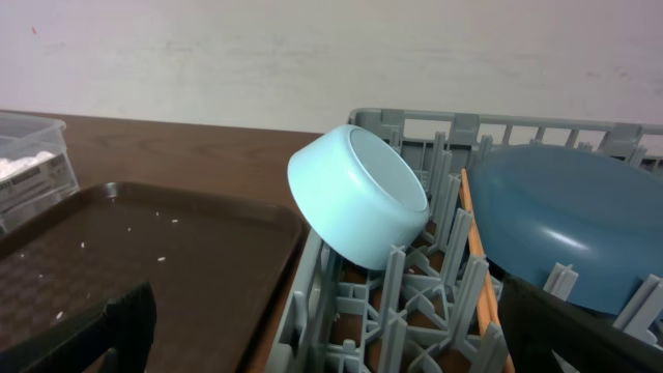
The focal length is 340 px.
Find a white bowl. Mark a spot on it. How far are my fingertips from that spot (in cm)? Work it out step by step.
Where the fingertips would meet: at (327, 308), depth: about 9.5 cm
White bowl: at (355, 187), depth: about 21.9 cm
Forward = object depth - fingertip depth = 21.9 - 9.5 = 12.4 cm
Right of the fingertips: about 1.8 cm
Down from the fingertips: about -3.3 cm
Straight-line distance = sqrt(forward^2 + right^2 + down^2) = sqrt(12.4^2 + 1.8^2 + (-3.3)^2) = 13.0 cm
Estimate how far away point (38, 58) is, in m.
0.664
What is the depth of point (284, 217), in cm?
40.0
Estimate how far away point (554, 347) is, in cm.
7.3
